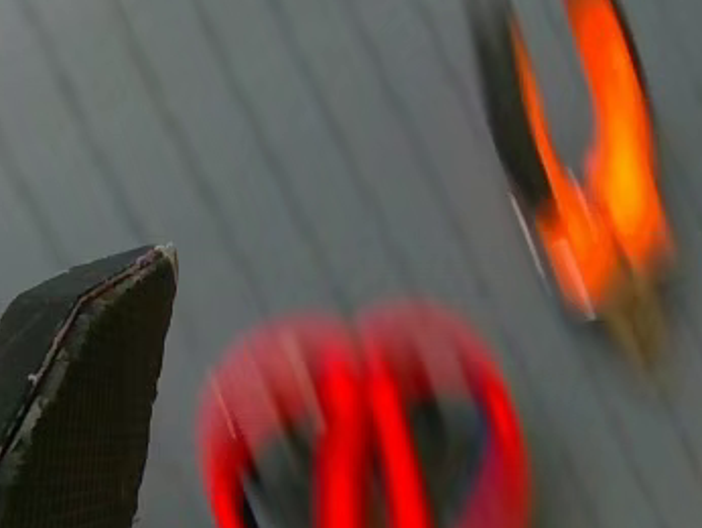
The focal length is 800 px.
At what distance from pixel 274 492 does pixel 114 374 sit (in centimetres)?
20.5

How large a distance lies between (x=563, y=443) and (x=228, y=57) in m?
0.19

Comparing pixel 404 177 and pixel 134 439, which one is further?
pixel 404 177

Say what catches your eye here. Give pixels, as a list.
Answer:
- scissors (366,494)

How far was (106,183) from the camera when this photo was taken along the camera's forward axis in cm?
27.5

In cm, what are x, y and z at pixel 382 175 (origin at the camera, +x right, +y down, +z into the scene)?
(1.2, -3.3, 29.7)

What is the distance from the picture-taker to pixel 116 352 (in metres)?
0.08

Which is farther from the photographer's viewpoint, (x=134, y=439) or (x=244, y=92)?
(x=244, y=92)

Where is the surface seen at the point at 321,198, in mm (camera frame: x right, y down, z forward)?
(-10, -24, 292)

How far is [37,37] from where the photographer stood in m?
0.27

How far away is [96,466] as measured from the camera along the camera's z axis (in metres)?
0.08

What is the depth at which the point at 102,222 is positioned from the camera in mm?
275

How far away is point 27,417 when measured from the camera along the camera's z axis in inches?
2.62

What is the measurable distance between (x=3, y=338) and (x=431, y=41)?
25.4cm

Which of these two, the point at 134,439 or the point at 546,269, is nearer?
the point at 134,439

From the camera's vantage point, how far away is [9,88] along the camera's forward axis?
26.7cm

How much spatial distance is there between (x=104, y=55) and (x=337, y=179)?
9.2 centimetres

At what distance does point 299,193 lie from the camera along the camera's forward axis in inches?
11.42
